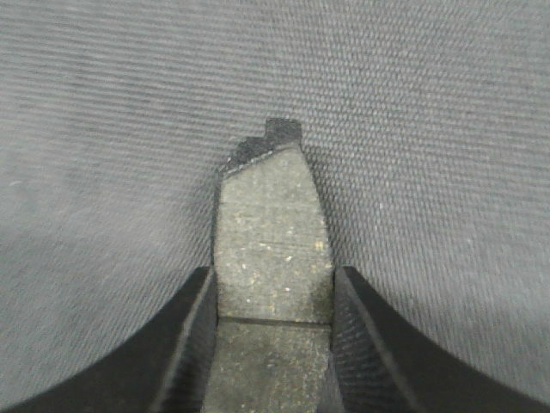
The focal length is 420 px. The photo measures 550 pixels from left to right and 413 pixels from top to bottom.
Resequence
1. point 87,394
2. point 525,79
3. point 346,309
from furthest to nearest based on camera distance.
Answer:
point 525,79 > point 346,309 > point 87,394

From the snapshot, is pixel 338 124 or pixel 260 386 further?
pixel 338 124

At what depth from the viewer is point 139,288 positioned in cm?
15.0

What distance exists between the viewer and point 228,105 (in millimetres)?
146

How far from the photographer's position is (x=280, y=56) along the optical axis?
0.144 metres

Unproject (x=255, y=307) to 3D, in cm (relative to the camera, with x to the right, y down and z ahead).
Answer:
(-0.5, 3.1, 11.6)

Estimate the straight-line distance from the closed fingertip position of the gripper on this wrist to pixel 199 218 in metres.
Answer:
0.043

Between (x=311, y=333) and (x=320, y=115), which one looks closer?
(x=311, y=333)

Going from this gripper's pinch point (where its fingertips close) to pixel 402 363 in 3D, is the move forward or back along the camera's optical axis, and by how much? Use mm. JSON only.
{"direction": "back", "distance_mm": 48}

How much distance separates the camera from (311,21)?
143 millimetres

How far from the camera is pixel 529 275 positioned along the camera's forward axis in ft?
0.443

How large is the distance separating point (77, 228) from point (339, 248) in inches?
3.64

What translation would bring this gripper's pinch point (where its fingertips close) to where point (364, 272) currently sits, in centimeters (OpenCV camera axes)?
(3.0, -0.4, 2.0)

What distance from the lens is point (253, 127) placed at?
14.4 cm

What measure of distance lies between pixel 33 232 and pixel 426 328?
14.1cm

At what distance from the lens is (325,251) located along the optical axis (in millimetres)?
118

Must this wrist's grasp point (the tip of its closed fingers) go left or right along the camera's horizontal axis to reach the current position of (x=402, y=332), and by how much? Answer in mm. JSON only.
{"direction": "right", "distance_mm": 25}

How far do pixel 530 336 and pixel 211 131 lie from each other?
12.3cm

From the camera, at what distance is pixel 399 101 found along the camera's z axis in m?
0.139

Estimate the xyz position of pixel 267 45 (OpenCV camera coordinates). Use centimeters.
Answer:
(-0.2, -5.0, 14.4)

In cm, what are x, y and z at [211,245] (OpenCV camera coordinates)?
(-1.8, 1.5, 12.0)

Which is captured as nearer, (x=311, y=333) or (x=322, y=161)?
(x=311, y=333)

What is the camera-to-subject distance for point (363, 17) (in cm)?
14.1

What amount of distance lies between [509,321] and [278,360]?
0.248 feet

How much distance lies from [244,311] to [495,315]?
3.21 inches

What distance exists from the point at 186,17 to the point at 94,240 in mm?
85

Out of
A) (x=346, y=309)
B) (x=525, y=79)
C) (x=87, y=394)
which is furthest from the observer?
(x=525, y=79)
